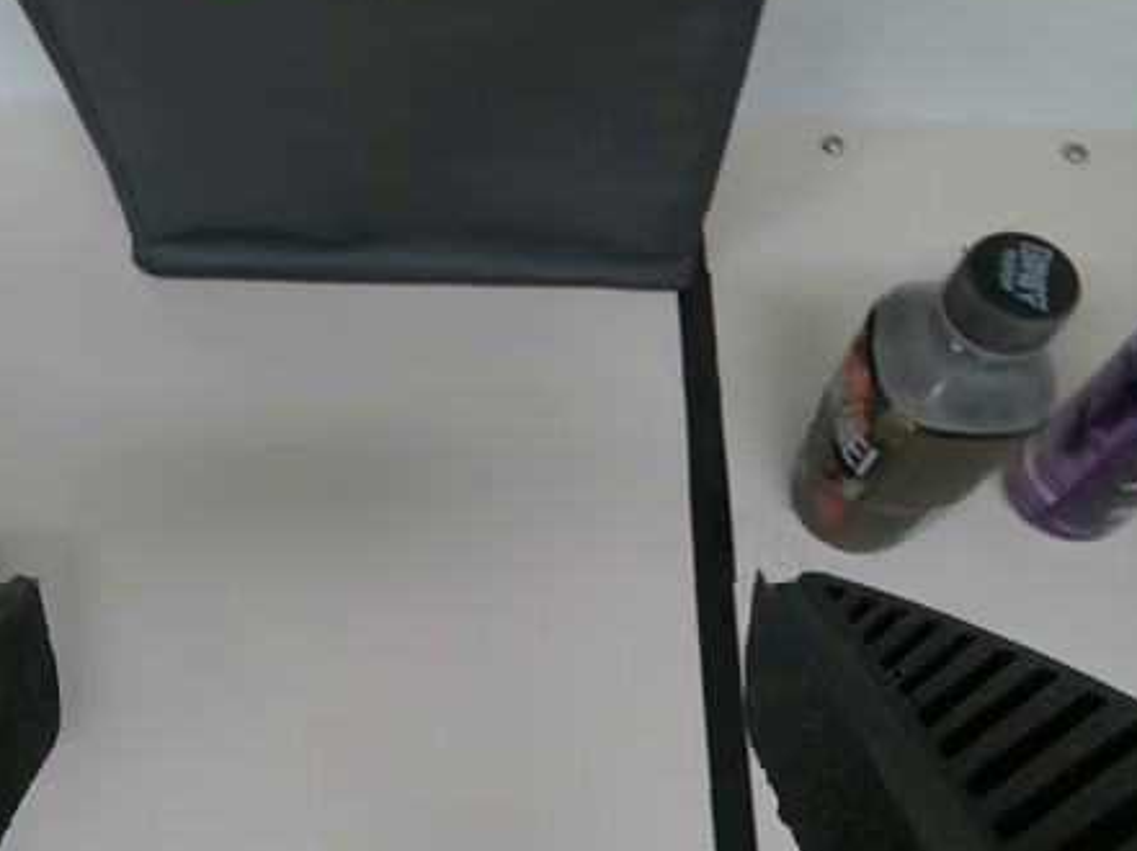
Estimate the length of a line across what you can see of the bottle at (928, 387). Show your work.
Physical size ≈ 7.0 cm
Edge pixels: (854, 345), (1020, 439)
Size in the image = √((1020 - 854)² + (439 - 345)²) = 191 px
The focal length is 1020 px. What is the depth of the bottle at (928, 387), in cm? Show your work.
Distance from the camera = focal length × physical size / size in the image = 1020 × 7.0 / 191 = 37.4 cm
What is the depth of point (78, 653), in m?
0.45
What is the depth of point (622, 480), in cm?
49.4
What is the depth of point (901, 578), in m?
0.47
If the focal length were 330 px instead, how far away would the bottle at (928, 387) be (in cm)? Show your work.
Distance from the camera = focal length × physical size / size in the image = 330 × 7.0 / 191 = 12.1 cm
